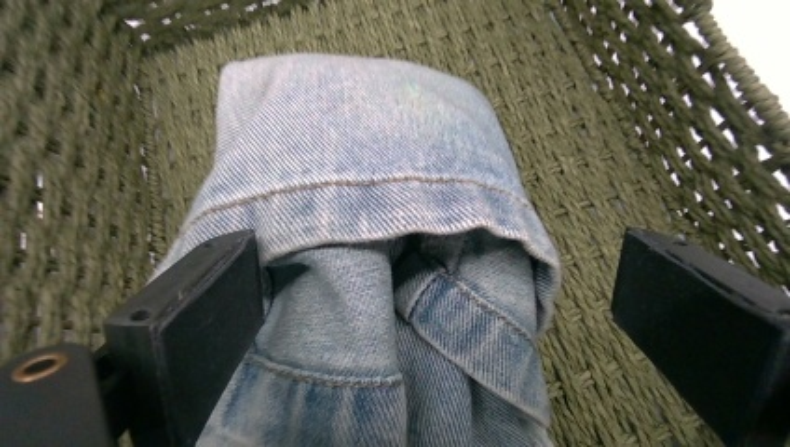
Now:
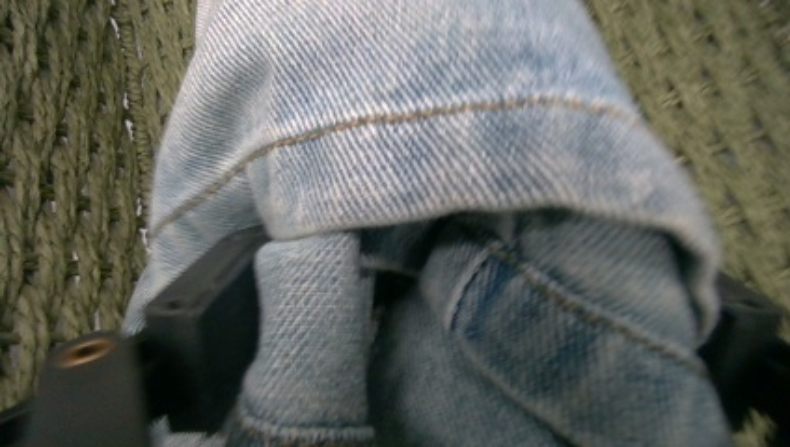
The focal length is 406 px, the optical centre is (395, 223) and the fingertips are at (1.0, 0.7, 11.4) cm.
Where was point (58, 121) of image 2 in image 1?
[99, 167]
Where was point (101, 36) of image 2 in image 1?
[128, 100]
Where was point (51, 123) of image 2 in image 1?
[95, 169]
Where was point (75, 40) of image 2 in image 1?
[111, 104]
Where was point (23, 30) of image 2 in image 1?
[80, 100]
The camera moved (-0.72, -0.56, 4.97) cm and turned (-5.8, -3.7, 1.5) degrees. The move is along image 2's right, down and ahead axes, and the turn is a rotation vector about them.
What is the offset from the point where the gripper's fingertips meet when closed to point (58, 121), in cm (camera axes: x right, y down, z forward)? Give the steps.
Match in image 1: (99, 167)
Lens distortion: small
Without the rotation = (99, 167) rotated by (5.8, 3.7, -1.5) degrees = (131, 135)
Disparity in x = 131 - 58 = 73 px
Pixels from centre = 131 - 395 = -264 px
Depth = (focal length * move right - pixels from centre * move ahead) / disparity = (406 * (-0.72) - (-264) * 4.97) / 73 = (-292.32 - (-1312.08)) / 73 = 1019.76 / 73 = 14.0 cm
Right of the camera ~ -11.8 cm
Down from the camera ~ -3.6 cm
From the fingertips = (right, down, depth) - fingertips = (-11.8, -3.6, 14.0) - (1.0, 0.7, 11.4) = (-12.8, -4.3, 2.6) cm
Between the fingers? no
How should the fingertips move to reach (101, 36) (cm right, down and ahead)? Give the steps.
Match in image 1: (128, 100)
Lens distortion: small
Without the rotation = (128, 100) rotated by (5.8, 3.7, -1.5) degrees = (152, 66)
Disparity in x = 152 - 101 = 51 px
Pixels from centre = 152 - 395 = -243 px
Depth = (focal length * move right - pixels from centre * move ahead) / disparity = (406 * (-0.72) - (-243) * 4.97) / 51 = (-292.32 - (-1207.71)) / 51 = 915.39 / 51 = 17.9 cm
Right of the camera ~ -13.1 cm
Down from the camera ~ -8.4 cm
From the fingertips = (right, down, depth) - fingertips = (-13.1, -8.4, 17.9) - (1.0, 0.7, 11.4) = (-14.1, -9.1, 6.5) cm
Between the fingers? no
